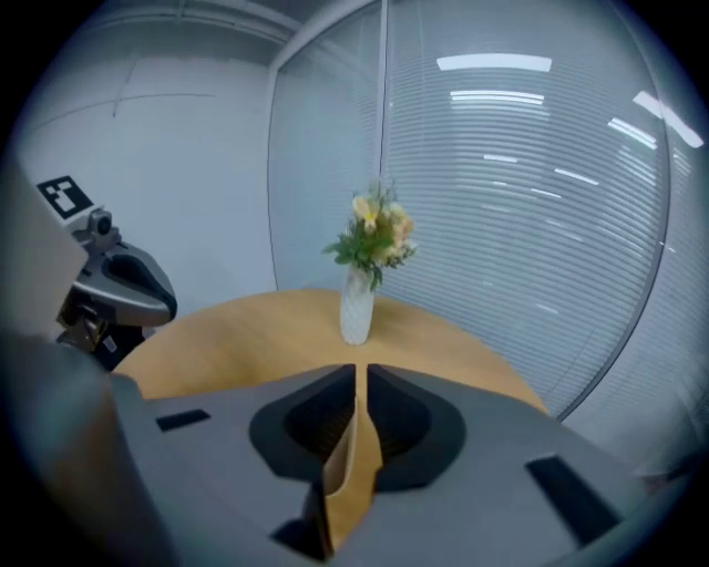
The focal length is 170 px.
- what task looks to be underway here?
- Two grippers seem to be set up to handle or arrange the flowers, though neither is touching them yet.
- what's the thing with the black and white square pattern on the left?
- another gripper with a fiducial marker
- Which is nearest the camera out of the vase located at (357,303) and point (253,202)?
- The vase located at (357,303)
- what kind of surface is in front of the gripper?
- round wooden tabletop
